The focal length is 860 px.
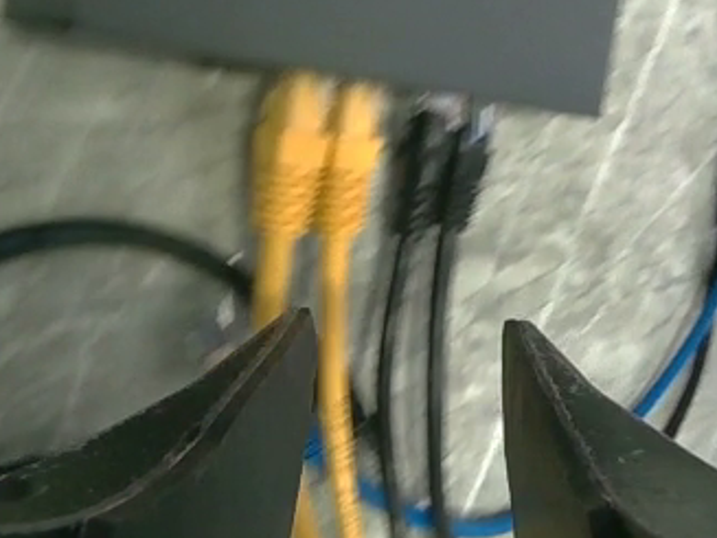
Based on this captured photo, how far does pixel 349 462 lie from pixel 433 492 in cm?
4.8

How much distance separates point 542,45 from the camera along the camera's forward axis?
211mm

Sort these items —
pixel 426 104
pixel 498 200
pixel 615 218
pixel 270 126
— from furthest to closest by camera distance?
pixel 615 218 → pixel 498 200 → pixel 426 104 → pixel 270 126

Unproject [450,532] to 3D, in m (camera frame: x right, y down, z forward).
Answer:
(0.029, 0.081, 0.265)

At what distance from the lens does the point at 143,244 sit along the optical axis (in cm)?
17.2

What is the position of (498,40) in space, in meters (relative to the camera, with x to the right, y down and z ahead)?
(0.033, -0.054, 0.199)

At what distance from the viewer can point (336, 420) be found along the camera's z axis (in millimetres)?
209

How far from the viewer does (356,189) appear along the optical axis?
0.623 ft

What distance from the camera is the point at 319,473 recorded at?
0.225 metres

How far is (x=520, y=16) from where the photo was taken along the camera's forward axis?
0.202m

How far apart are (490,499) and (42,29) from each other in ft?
0.695

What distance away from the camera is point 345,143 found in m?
0.183

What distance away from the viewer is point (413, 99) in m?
0.212

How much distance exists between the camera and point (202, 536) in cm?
8.7

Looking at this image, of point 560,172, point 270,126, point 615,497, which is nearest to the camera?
point 615,497

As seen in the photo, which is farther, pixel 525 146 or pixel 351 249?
pixel 525 146

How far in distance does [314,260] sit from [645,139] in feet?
0.542

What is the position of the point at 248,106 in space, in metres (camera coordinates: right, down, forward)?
(-0.023, -0.035, 0.184)

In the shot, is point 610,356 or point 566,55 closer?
point 566,55

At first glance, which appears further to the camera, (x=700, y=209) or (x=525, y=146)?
(x=700, y=209)

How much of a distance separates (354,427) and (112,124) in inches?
3.96

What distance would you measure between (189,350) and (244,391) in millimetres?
85

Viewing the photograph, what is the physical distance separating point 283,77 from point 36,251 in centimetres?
5.7
